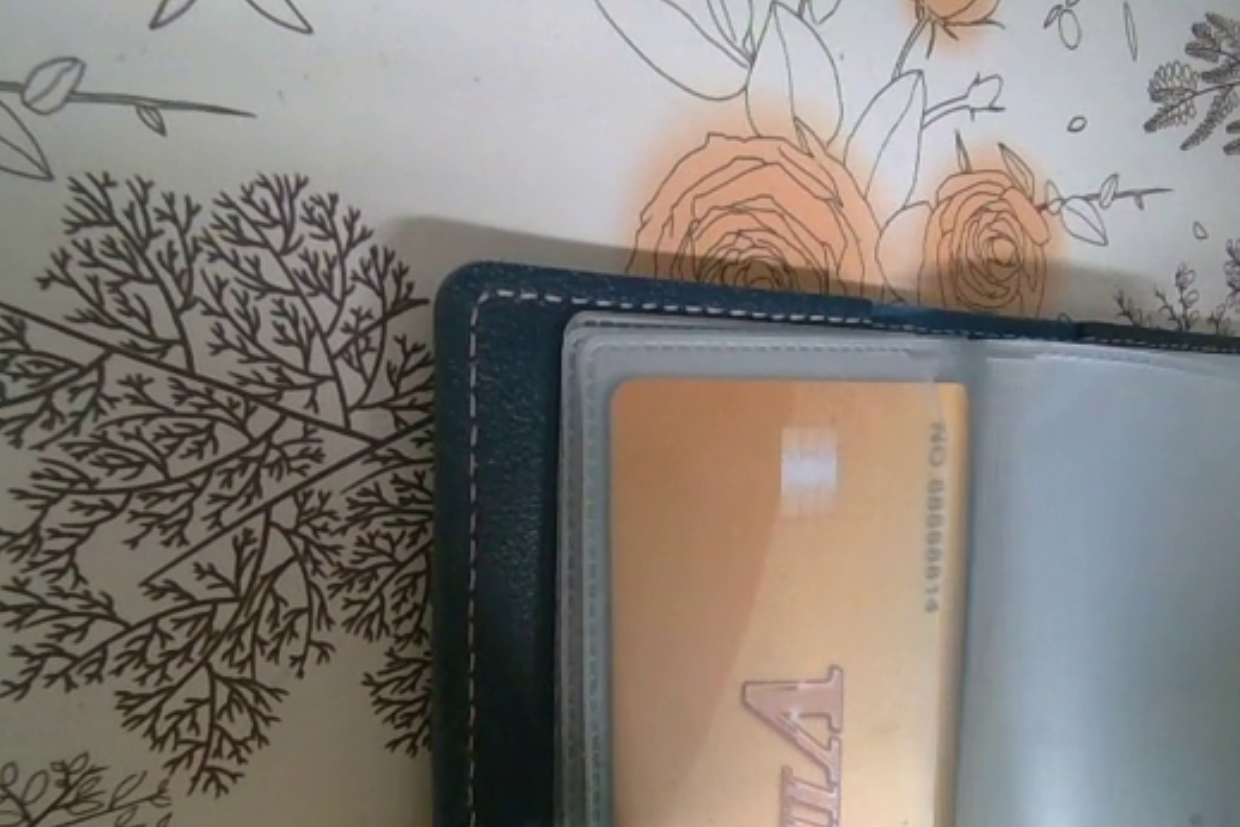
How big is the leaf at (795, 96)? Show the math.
True size ≈ 1.5 cm
Edges: (786, 140), (810, 28)
Apparent size = √((810 - 786)² + (140 - 28)²) = 115 px
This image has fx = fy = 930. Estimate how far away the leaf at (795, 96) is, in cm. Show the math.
Depth = focal length × true size / apparent size = 930 × 1.5 / 115 = 12.1 cm
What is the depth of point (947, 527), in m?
0.121
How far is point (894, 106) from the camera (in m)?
0.124
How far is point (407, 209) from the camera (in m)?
0.096
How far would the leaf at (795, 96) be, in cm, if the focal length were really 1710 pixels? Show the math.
Depth = focal length × true size / apparent size = 1710 × 1.5 / 115 = 22.3 cm
